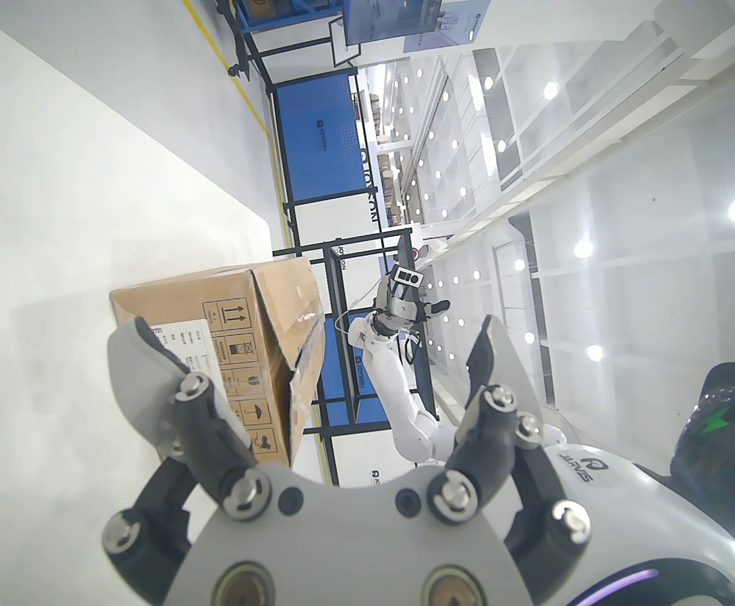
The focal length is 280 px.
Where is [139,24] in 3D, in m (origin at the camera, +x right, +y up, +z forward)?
(-1.020, 1.368, 1.162)

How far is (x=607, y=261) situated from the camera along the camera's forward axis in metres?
3.673

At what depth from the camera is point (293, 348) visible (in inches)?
13.36

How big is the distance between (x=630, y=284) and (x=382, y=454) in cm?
391.6

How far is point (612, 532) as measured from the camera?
0.290m

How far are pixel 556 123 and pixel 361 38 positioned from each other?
139.47 inches

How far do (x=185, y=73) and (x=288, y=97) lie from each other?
6.456ft

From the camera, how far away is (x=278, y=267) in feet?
1.168

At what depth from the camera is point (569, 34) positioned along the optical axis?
282.6cm

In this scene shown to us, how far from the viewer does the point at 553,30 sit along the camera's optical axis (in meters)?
2.782

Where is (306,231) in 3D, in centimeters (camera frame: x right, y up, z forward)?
(-52.4, 90.1, 324.6)

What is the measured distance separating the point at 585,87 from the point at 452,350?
4857mm

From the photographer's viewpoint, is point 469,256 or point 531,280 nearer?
point 531,280

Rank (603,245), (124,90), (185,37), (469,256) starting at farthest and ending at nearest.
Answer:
(469,256) > (603,245) > (185,37) > (124,90)

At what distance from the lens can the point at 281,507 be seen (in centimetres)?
5.4

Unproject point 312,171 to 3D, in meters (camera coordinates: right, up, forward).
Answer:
(-0.459, 1.591, 3.189)

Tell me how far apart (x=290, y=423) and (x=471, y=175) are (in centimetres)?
583.2

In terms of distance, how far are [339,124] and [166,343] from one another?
3.606 m

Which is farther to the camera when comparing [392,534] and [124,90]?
[124,90]

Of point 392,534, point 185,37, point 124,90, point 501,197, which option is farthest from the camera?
point 501,197

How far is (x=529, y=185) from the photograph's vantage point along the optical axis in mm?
4295

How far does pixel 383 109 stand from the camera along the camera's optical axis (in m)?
4.735
